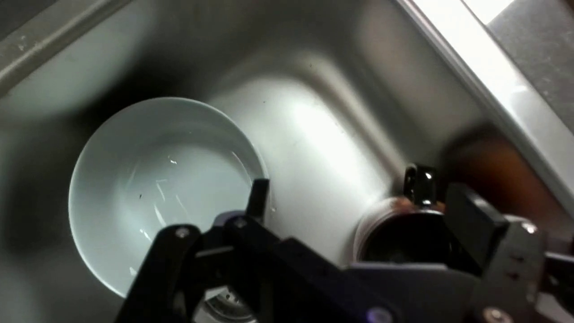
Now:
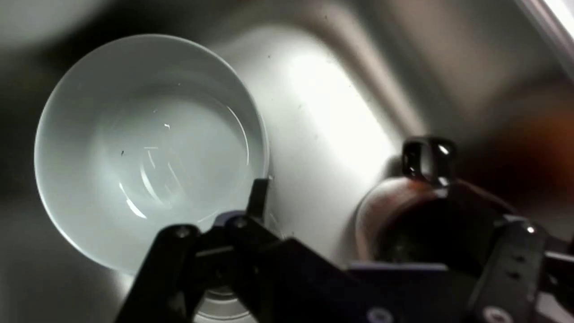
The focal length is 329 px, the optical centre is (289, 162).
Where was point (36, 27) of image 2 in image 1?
[67, 100]
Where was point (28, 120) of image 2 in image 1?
[58, 176]
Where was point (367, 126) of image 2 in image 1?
[354, 157]
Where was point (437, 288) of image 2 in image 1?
on the gripper
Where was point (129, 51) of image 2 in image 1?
[144, 111]
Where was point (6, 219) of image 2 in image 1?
[44, 264]
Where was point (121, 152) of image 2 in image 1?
[139, 196]
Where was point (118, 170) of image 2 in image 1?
[137, 211]
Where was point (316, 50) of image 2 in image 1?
[305, 94]
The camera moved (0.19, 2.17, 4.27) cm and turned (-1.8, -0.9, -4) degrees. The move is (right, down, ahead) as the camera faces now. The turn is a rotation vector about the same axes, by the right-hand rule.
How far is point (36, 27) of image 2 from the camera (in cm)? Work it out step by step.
Same point in image 1: (67, 100)
Lens distortion: small
Corrected for the turn = (67, 100) rotated by (1.8, 0.9, 4) degrees = (78, 75)
Parallax in y = 75 - 27 = 48 px
Pixels from centre = 75 - 162 = -87 px
Depth = (focal length * move down - pixels from centre * move ahead) / parallax = (329 * 2.17 - (-87) * 4.27) / 48 = (713.93 - (-371.49)) / 48 = 1085.42 / 48 = 22.6 cm
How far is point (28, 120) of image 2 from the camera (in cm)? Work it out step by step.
Same point in image 1: (58, 176)
Lens distortion: small
Corrected for the turn = (58, 176) rotated by (1.8, 0.9, 4) degrees = (66, 150)
Parallax in x = 66 - 28 = 38 px
Pixels from centre = 66 - 289 = -223 px
Depth = (focal length * move right - pixels from centre * move ahead) / parallax = (329 * 0.19 - (-223) * 4.27) / 38 = (62.51 - (-952.21)) / 38 = 1014.72 / 38 = 26.7 cm
